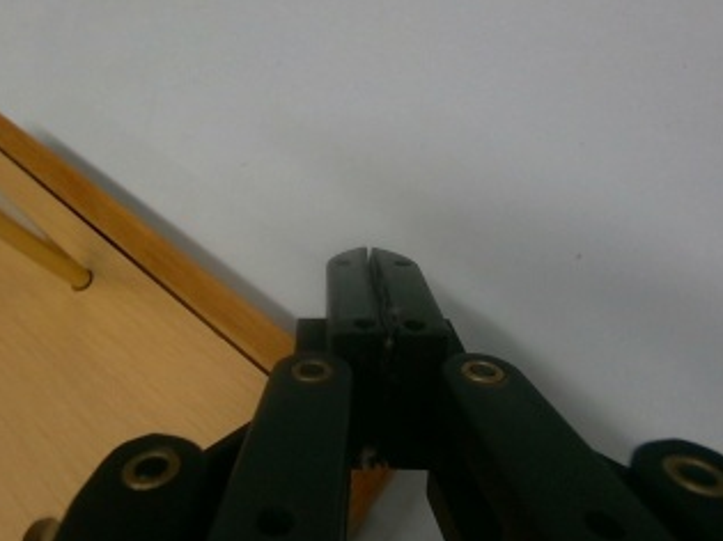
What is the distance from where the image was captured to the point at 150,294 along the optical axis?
0.116 metres

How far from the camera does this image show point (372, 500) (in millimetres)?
109

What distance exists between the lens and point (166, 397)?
104 millimetres

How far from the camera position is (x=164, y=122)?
0.556 ft

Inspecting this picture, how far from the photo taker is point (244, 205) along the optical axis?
150 millimetres

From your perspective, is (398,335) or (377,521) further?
(377,521)

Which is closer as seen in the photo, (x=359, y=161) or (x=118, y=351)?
(x=118, y=351)

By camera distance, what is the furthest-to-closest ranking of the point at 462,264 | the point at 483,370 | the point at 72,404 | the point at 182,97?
the point at 182,97 → the point at 462,264 → the point at 72,404 → the point at 483,370

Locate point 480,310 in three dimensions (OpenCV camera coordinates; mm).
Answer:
(30, 10, 128)

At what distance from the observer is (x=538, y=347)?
123 mm

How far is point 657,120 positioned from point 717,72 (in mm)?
26

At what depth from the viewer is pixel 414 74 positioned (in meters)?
0.168

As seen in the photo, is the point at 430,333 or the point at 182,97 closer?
the point at 430,333

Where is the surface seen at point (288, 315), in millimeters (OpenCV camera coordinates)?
(-20, 12, 131)

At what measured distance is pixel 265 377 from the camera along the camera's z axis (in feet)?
0.303

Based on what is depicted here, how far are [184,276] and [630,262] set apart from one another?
0.364 feet

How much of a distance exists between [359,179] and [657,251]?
0.264 ft

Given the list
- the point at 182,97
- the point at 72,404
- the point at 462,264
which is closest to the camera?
the point at 72,404

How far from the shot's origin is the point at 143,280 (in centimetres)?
11.8

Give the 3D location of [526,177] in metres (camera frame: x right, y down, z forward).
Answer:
(0.046, -0.026, 0.145)

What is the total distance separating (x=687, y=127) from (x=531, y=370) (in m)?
0.086

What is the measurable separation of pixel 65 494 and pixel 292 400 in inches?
2.61

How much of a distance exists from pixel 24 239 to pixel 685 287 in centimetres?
15.3
